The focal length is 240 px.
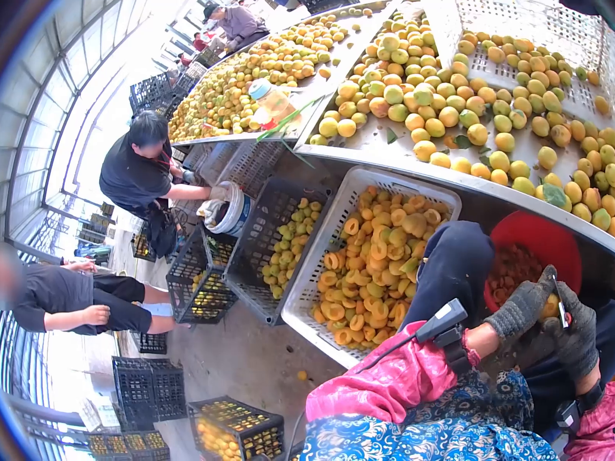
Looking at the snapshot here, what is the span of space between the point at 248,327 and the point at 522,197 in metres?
1.217

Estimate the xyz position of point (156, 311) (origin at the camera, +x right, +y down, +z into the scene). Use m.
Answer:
(-1.192, 0.593, 1.488)

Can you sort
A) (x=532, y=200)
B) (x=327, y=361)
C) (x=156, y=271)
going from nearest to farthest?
(x=532, y=200), (x=327, y=361), (x=156, y=271)

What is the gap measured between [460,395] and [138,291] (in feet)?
5.525

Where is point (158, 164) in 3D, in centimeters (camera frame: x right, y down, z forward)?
(-74.2, -33.2, 97.4)

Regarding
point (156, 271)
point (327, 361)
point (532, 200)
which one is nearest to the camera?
point (532, 200)

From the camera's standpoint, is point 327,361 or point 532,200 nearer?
point 532,200

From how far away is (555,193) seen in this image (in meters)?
0.229

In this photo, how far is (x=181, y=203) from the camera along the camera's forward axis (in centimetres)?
170.6

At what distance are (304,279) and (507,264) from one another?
637 millimetres

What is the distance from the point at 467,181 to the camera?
336mm

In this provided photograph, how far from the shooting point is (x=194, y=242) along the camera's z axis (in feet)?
4.643

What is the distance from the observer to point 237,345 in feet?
3.787

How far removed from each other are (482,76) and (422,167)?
36.6cm

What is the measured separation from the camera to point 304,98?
781 millimetres

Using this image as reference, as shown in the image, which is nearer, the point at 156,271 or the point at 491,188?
the point at 491,188

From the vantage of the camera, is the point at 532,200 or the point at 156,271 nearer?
the point at 532,200

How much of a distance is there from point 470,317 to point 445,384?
4.02 inches

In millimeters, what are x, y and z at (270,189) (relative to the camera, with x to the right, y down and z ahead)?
(-149, -164, 923)

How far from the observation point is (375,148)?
0.524m

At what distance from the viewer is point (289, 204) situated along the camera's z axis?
40.47 inches

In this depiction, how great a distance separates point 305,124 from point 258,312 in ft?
1.960

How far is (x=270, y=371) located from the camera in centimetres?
96.2
